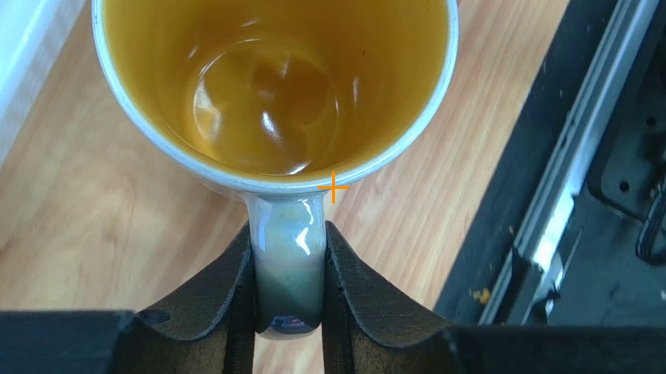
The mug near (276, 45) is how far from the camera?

16.4 cm

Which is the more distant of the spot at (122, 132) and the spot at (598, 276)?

the spot at (598, 276)

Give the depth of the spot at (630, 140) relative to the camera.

26.1 cm

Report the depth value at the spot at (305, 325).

12.0 cm

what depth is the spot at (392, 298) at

9.0 cm

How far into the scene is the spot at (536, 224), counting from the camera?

26.1 cm

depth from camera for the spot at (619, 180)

25.9 cm

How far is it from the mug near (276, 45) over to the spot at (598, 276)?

21.5 cm

